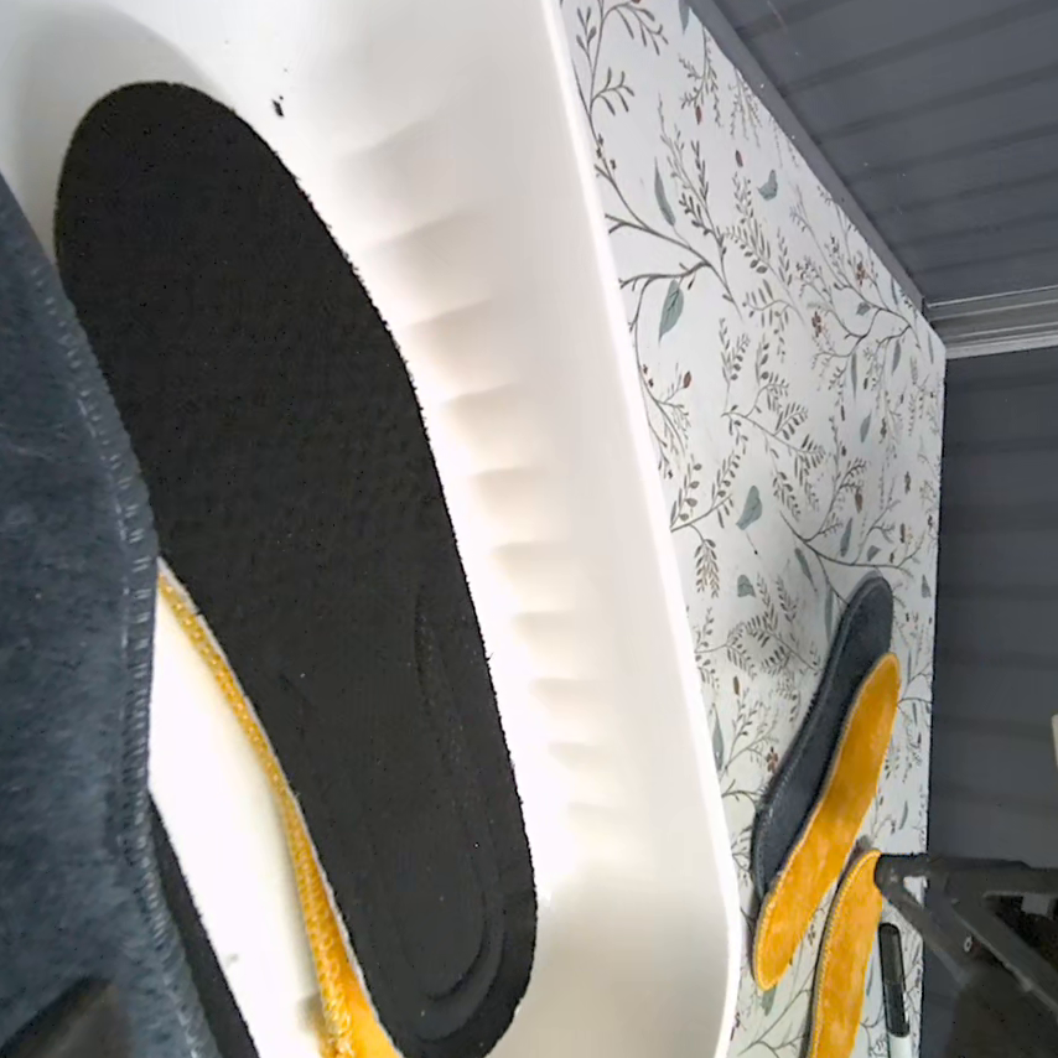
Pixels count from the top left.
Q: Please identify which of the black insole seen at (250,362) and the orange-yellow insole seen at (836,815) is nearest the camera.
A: That's the black insole.
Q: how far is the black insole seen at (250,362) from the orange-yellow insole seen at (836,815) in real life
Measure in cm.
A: It comes to 44.9 centimeters.
